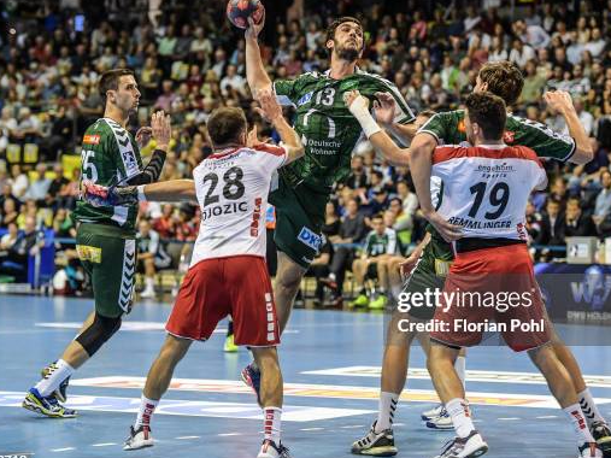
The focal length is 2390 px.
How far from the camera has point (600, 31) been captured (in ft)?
152

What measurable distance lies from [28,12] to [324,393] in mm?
55129

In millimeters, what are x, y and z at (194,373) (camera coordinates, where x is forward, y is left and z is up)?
(22101, 1026, -1332)

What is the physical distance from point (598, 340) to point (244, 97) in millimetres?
24541

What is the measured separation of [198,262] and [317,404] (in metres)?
4.52

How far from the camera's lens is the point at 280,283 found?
1762 cm

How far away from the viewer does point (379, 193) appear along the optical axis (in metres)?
42.8

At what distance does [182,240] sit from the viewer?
4468cm

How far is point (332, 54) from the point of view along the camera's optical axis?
1795 cm

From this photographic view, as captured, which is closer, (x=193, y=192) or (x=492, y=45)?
(x=193, y=192)

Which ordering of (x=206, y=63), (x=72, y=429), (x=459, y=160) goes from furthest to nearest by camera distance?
(x=206, y=63) > (x=72, y=429) > (x=459, y=160)

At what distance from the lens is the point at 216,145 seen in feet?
46.0

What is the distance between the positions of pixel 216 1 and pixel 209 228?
49032 millimetres

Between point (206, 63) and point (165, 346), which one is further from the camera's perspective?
point (206, 63)

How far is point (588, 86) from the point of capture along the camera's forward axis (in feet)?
142

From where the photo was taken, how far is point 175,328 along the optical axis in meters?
13.7

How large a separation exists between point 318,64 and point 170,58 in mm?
8194

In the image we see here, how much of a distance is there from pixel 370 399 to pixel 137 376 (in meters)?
3.39

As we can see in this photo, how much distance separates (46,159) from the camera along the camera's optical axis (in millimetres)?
56967

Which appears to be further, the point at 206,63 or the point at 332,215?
the point at 206,63

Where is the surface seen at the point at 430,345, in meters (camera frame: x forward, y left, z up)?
(13.65, -0.72, -0.66)

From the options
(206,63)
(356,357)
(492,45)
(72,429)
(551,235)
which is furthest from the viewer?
(206,63)

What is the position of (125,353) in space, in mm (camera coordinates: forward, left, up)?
(25472, 1914, -1330)
